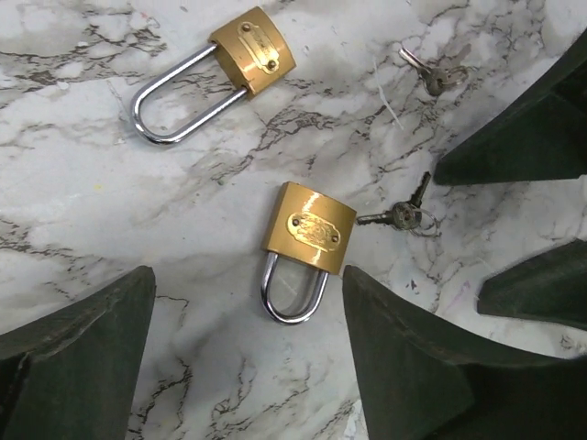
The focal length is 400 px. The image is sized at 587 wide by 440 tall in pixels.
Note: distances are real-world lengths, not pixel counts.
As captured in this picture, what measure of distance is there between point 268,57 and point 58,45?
79mm

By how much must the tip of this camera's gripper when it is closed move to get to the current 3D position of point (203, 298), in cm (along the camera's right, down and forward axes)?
(-2.0, 1.1, 1.2)

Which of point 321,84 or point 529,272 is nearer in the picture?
point 529,272

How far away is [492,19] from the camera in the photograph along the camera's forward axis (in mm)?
249

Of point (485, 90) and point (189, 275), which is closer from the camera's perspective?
point (189, 275)

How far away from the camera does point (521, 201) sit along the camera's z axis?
25.4 centimetres

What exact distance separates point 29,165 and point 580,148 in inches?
9.51

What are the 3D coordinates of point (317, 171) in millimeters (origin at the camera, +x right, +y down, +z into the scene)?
(11, -22, 187)

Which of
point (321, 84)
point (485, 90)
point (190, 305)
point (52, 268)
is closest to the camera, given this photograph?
point (52, 268)

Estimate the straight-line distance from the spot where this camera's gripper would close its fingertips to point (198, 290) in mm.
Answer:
25

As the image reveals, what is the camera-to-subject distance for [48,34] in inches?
5.43

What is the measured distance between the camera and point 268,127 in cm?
17.7

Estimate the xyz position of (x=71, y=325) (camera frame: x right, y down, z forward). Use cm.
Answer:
(-5.0, 2.4, 8.5)

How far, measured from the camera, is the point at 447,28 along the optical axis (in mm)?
231

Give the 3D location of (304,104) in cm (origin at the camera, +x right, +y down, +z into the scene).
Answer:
(0.4, -5.3, 18.6)

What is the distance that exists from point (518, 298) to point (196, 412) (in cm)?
13.2

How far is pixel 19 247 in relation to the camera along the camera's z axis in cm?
13.1

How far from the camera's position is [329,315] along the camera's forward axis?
0.187m

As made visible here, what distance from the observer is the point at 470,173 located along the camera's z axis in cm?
21.1

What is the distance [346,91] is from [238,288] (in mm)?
108

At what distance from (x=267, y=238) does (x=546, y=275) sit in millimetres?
103

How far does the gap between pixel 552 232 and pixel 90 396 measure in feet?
0.924

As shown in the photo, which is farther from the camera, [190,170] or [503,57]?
[503,57]

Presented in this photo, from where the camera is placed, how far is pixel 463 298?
0.228 meters

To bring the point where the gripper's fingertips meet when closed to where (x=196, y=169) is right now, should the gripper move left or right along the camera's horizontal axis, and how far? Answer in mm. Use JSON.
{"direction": "left", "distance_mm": 22}

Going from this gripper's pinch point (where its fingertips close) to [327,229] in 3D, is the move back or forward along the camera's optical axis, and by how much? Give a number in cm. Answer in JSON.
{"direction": "forward", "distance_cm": 2.5}

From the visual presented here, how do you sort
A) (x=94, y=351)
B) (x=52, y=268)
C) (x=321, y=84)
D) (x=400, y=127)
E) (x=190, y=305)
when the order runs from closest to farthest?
(x=94, y=351) → (x=52, y=268) → (x=190, y=305) → (x=321, y=84) → (x=400, y=127)
